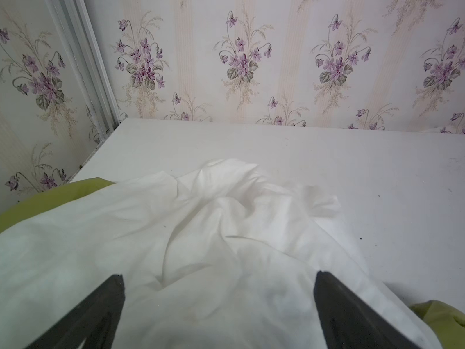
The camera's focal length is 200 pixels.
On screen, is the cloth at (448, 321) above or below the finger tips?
below

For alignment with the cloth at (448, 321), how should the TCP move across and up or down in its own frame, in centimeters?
16.5cm to the right, then 6.6cm down

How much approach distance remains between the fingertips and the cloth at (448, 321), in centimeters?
1.7cm

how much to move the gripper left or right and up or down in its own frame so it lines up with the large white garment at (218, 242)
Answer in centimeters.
0.1cm to the left, then 4.7cm down

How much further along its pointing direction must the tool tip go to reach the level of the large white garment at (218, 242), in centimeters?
7.1cm

